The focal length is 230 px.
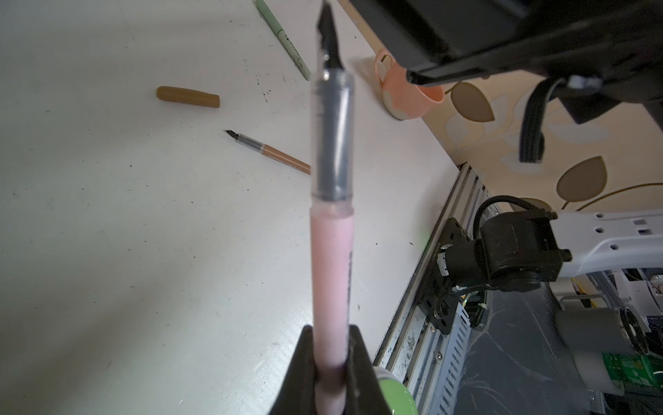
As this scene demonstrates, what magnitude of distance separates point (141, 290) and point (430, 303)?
13.26 inches

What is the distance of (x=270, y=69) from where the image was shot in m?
0.334

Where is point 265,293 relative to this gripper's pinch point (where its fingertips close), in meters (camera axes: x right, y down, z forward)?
(-0.065, 0.030, 0.136)

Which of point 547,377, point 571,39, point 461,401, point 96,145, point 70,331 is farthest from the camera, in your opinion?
point 547,377

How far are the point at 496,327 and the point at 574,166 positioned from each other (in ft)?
1.170

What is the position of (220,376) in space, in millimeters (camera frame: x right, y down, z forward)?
(-91, 131, 191)

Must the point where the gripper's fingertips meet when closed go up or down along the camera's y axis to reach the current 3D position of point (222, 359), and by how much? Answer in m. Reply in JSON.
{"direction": "down", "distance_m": 0.070}

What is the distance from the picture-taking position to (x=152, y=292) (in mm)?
186

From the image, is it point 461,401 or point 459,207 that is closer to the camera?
point 461,401

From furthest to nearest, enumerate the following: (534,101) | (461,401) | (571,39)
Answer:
(461,401)
(534,101)
(571,39)

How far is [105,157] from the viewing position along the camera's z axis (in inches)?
7.85

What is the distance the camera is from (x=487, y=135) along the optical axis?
0.538 meters

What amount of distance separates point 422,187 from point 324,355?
41.6 cm

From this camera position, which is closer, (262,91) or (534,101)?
(534,101)

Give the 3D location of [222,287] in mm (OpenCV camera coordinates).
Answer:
(-100, 69, 213)

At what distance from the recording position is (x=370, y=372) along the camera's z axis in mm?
68

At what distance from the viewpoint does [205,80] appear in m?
0.274

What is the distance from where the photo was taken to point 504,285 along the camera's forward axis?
11.43 inches

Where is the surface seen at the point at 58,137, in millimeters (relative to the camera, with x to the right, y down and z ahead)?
(-221, -52, 187)

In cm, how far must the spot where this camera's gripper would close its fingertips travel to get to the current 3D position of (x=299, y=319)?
15.9

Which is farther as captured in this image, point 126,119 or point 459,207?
point 459,207

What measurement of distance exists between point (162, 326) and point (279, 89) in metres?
0.294

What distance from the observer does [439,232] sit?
1.376ft

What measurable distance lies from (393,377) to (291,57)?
0.428 meters

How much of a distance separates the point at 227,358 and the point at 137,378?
0.060 meters

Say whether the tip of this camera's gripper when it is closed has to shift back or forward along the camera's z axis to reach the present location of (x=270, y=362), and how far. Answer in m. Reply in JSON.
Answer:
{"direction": "forward", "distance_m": 0.119}

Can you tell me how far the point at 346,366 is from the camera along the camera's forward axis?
7.5 cm
